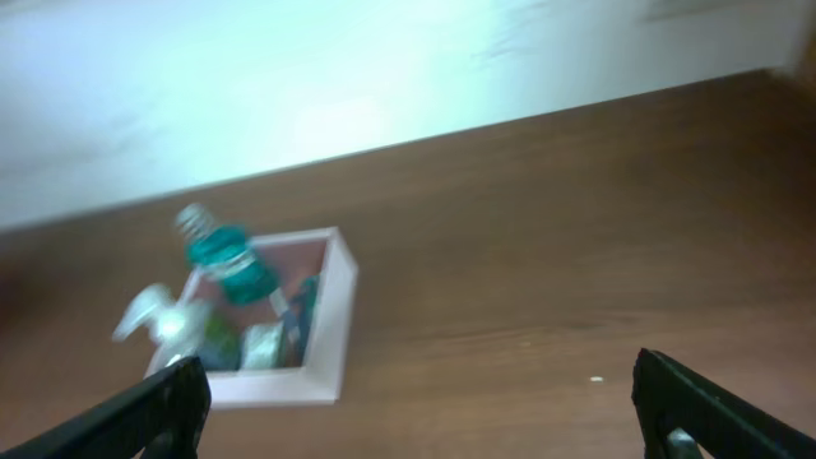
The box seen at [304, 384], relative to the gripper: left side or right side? Left.
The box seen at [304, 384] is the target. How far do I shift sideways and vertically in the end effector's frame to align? Left: 4.3 in and down: 10.4 in.
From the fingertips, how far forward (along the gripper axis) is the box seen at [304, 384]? 10.2 in.
